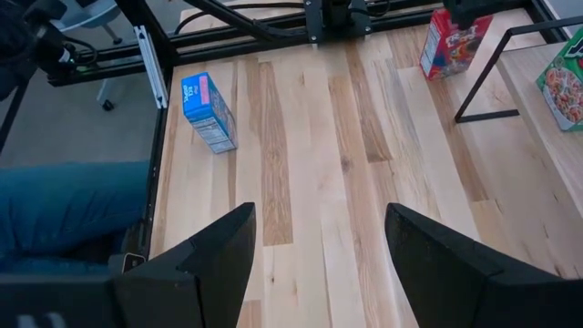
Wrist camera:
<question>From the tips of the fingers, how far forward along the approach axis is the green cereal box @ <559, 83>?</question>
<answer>218 mm.</answer>
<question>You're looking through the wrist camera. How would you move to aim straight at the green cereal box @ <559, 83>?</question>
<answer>262 mm right / 30 mm up.</answer>
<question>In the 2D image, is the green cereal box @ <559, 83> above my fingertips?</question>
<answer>Yes.</answer>
